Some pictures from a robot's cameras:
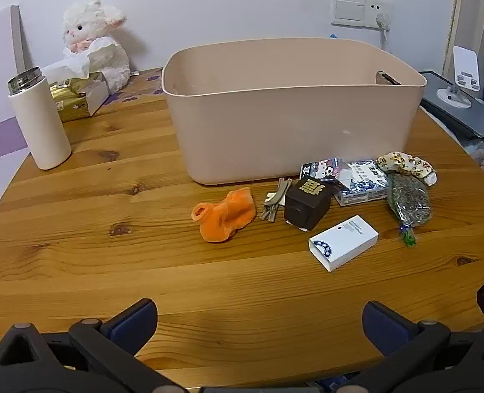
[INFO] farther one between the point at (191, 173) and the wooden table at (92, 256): The point at (191, 173).
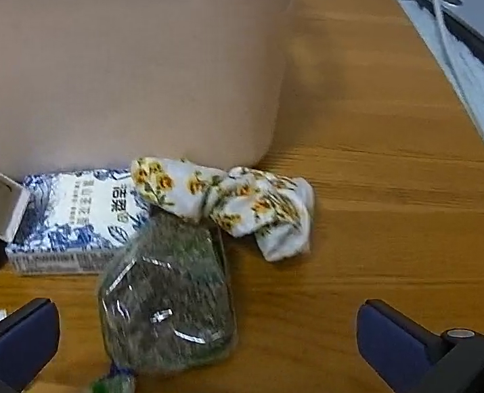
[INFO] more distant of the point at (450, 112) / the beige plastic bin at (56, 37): The point at (450, 112).
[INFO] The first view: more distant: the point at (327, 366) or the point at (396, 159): The point at (396, 159).
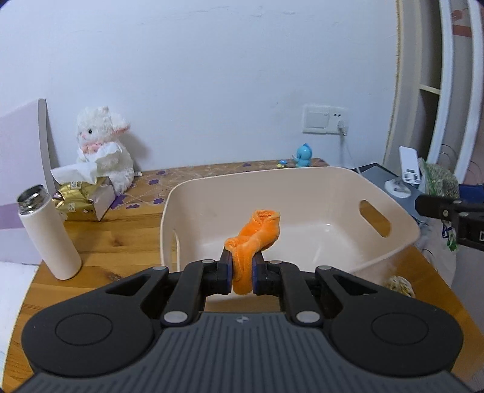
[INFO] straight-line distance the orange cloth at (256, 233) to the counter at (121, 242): 13.0 inches.
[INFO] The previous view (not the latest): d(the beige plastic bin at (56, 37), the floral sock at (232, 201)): 3.8 inches.
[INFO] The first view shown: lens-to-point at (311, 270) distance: 10.5 inches.
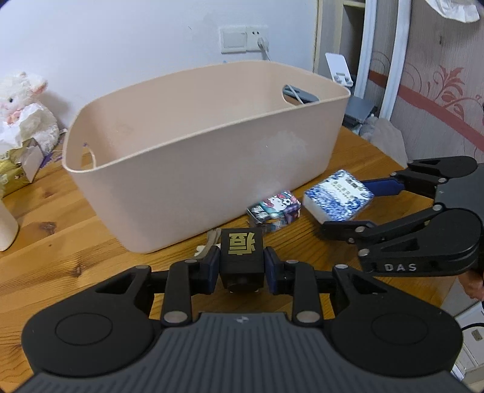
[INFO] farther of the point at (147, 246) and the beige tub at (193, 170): The point at (147, 246).
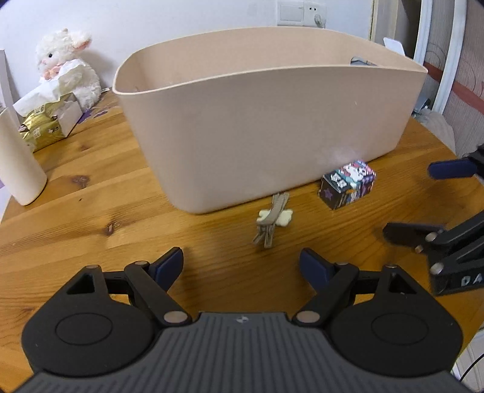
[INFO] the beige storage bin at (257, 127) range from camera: 5.2 inches.
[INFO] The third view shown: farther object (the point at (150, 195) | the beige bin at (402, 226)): The point at (150, 195).
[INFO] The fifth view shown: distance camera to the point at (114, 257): 6.7 inches.
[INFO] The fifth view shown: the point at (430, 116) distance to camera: 17.2 inches.
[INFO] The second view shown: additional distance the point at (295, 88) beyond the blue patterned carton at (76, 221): 4.8 inches.
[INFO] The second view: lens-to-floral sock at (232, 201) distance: 8.0 inches.
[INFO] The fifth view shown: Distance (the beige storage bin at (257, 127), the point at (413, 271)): 6.8 inches.
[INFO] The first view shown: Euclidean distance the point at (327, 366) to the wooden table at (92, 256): 9.7 inches.
